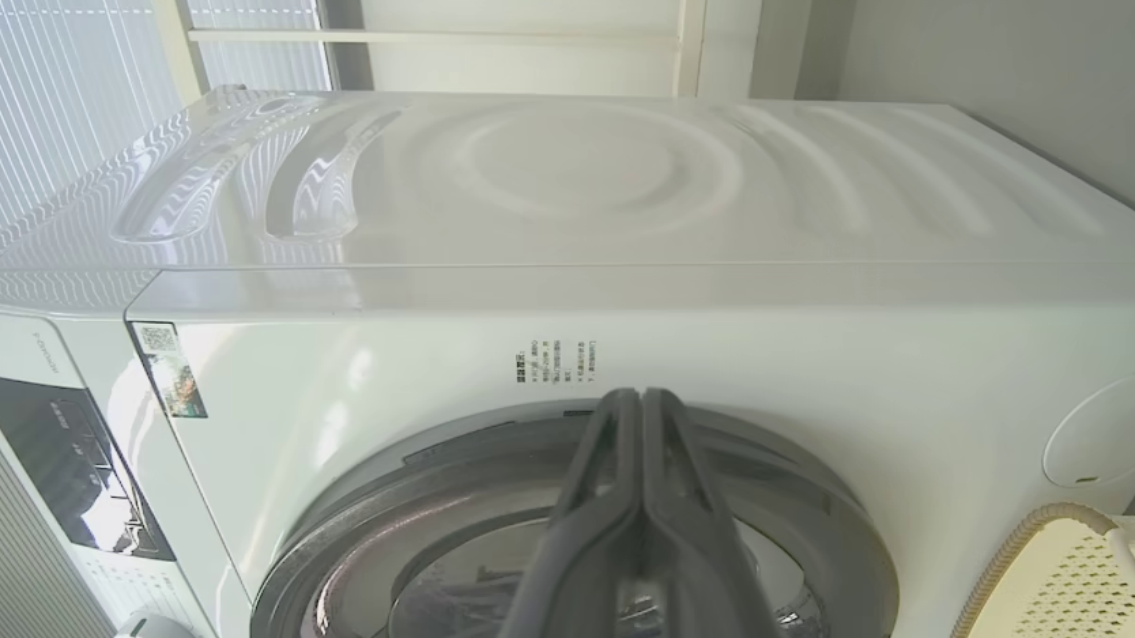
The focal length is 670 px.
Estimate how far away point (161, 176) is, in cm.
51.4
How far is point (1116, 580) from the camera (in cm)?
51.9
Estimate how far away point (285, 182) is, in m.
0.521
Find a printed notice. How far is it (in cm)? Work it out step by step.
Location: (553, 359)
Opposite edges: (515, 361), (599, 361)
Apparent size = 599 - 515 = 84 px
Real size ≈ 5.0 cm
Depth = focal length × real size / apparent size = 670 × 5.0 / 84 = 39.9 cm
